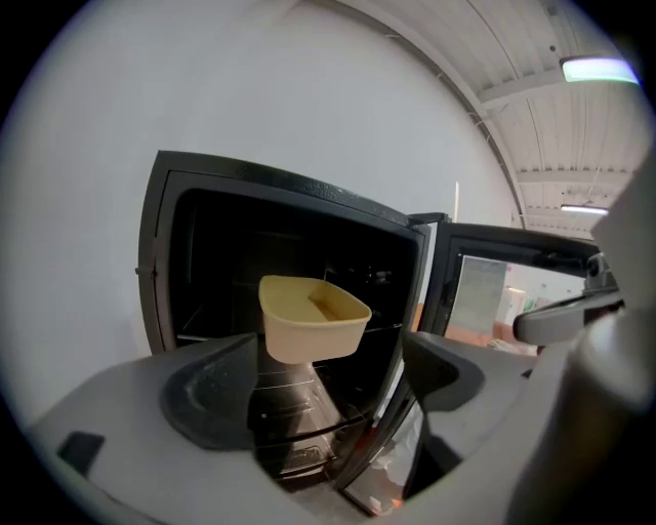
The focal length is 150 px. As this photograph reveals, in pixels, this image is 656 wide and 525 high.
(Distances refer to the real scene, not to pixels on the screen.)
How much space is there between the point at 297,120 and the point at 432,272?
635 millimetres

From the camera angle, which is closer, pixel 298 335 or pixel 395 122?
pixel 298 335

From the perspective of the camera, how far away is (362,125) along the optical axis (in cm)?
54.2

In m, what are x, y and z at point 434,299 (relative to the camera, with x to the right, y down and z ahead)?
(0.149, 0.058, 0.200)

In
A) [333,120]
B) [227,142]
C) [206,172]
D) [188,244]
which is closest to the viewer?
[206,172]

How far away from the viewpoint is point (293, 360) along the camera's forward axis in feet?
0.40

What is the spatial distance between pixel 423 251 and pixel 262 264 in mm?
403

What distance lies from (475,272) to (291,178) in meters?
0.28

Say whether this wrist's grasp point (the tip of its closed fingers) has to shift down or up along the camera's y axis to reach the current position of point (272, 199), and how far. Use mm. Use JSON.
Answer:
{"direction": "up", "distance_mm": 114}

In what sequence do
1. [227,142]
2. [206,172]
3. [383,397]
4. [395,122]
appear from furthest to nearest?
[395,122] > [227,142] > [383,397] > [206,172]

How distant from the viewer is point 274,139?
423 millimetres

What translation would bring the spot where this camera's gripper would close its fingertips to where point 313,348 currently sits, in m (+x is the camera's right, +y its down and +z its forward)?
(-0.025, 0.024, 0.015)

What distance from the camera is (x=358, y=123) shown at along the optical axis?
53.3 centimetres

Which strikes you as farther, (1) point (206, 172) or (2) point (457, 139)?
(2) point (457, 139)

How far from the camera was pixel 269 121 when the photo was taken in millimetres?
401

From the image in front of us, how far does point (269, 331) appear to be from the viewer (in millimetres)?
123

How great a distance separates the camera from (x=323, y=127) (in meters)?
0.48

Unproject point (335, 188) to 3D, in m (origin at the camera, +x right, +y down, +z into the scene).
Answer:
(0.004, -0.083, 0.167)

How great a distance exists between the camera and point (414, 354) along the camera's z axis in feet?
0.21

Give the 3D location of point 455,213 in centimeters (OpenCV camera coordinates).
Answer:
(86.5, -33.0, 89.7)

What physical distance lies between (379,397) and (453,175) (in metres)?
1.32

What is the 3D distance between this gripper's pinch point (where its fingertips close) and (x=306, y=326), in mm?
28

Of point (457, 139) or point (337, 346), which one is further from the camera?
point (457, 139)

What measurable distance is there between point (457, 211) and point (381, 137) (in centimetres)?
77.3

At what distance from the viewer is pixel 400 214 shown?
0.21 meters

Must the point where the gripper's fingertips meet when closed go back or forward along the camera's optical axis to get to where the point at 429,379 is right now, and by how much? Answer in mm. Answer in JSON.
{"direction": "back", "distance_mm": 59}

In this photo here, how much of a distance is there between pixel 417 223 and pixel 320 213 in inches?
6.62
